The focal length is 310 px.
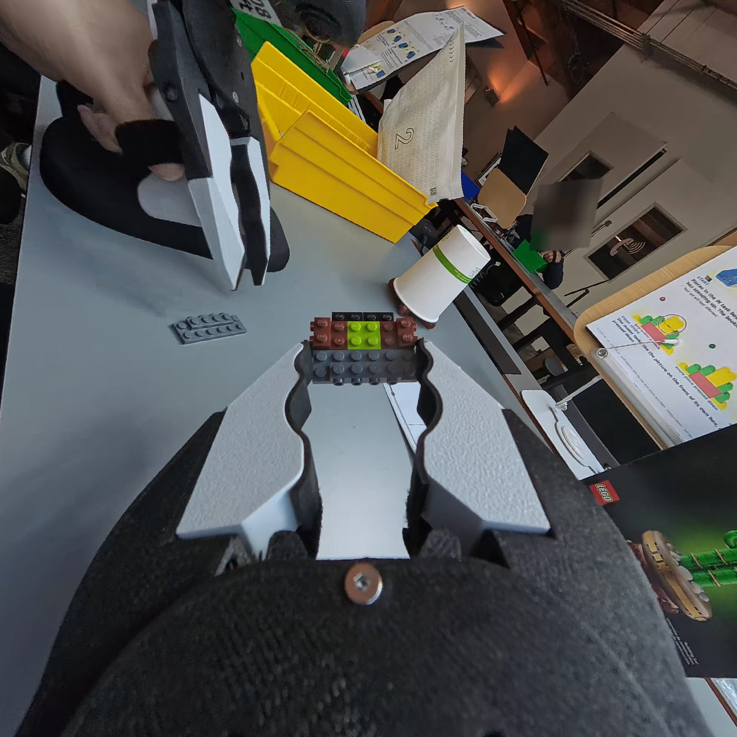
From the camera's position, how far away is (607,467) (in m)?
1.197

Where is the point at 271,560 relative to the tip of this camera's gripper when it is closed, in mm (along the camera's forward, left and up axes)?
(-97, 16, -48)

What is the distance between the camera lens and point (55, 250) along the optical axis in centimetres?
18.9

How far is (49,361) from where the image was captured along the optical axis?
6.09 inches

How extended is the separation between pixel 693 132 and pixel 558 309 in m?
3.739

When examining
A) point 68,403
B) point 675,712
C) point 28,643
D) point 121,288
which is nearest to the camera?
point 675,712

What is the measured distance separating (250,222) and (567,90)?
6709 millimetres

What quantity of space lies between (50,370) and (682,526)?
54.7cm

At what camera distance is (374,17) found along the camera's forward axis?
3.926m

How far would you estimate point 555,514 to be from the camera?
0.064 m

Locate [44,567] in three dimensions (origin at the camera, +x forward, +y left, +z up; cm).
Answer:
(11.7, 12.2, -7.5)

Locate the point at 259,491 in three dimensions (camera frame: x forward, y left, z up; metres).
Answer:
(0.069, 0.024, -0.028)

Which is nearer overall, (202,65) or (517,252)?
(202,65)

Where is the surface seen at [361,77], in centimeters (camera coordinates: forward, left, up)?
(90.1, 2.2, 84.8)

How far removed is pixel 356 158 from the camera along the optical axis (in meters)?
0.432

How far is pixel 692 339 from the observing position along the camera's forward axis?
42.7cm

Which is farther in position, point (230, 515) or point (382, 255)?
point (382, 255)

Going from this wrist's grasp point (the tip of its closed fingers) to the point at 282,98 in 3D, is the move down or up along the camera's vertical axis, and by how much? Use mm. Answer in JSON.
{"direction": "up", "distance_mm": 433}

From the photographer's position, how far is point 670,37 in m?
3.463

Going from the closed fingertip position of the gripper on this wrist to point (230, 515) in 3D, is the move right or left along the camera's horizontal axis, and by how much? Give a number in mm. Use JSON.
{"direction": "left", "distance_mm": 27}

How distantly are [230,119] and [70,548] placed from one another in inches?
9.90

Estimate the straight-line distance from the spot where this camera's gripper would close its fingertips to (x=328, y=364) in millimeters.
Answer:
23

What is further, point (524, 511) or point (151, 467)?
point (151, 467)

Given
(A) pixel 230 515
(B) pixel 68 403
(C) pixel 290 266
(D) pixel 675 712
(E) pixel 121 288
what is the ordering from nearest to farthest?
(D) pixel 675 712 → (A) pixel 230 515 → (B) pixel 68 403 → (E) pixel 121 288 → (C) pixel 290 266

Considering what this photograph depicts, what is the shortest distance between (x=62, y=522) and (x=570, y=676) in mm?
175

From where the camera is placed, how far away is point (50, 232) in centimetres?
19.3

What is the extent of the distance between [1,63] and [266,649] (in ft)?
3.770
